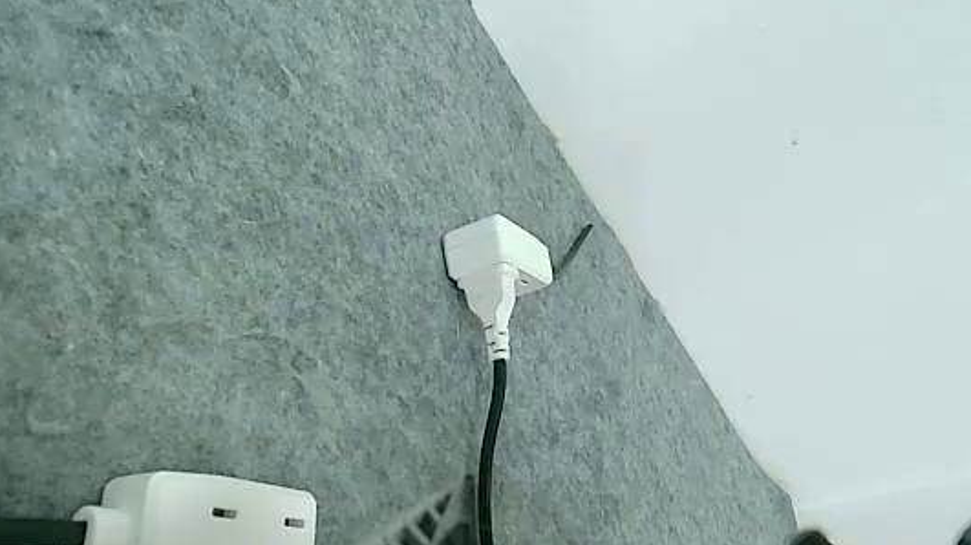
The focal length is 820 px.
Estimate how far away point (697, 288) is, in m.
0.585
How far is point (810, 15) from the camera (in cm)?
42.6
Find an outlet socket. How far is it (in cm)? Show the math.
Location: (211, 542)
Opposite edges: (87, 540), (313, 544)
Size in the image = √((313 - 87)² + (544 - 540)²) = 226 px
Actual size ≈ 5.2 cm
Depth = focal length · actual size / size in the image = 820 · 5.2 / 226 = 18.9 cm
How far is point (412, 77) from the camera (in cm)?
35.8
